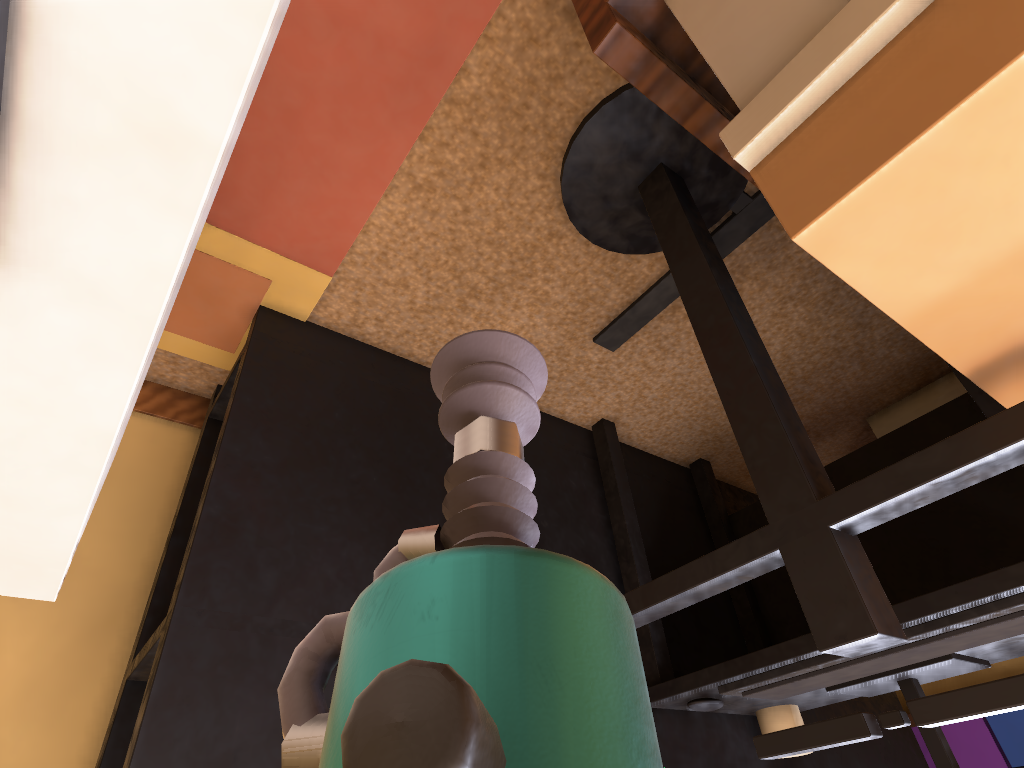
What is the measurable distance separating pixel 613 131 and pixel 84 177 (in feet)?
2.87

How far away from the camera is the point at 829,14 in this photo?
0.46 meters

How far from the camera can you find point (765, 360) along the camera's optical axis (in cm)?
77.0

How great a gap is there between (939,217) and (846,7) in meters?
0.16

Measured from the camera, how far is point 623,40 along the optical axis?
0.66m

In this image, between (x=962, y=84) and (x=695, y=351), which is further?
(x=695, y=351)

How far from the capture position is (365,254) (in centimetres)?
119.5

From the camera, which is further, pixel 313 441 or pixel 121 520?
pixel 121 520

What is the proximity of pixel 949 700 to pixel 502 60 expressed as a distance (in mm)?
970

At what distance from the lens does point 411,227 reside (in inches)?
45.43

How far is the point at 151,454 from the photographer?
134.6 cm

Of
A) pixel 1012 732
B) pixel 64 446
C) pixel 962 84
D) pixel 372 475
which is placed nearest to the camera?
pixel 962 84

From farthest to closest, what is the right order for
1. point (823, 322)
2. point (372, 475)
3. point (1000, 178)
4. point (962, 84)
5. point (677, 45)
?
point (823, 322)
point (372, 475)
point (677, 45)
point (1000, 178)
point (962, 84)

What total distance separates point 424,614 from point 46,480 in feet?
1.92

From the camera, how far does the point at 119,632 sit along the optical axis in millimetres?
1126

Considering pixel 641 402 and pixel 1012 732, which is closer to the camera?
pixel 641 402

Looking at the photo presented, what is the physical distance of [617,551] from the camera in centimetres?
148.2

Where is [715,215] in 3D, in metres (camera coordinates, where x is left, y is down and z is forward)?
(-0.404, -0.334, 1.162)

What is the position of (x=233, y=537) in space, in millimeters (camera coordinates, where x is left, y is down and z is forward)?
(456, 251, 958)

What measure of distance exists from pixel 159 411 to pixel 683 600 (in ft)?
4.17

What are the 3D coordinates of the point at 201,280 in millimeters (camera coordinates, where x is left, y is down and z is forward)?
(636, -212, 1198)

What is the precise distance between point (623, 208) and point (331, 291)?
634mm

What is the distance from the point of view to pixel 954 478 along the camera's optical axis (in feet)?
1.75
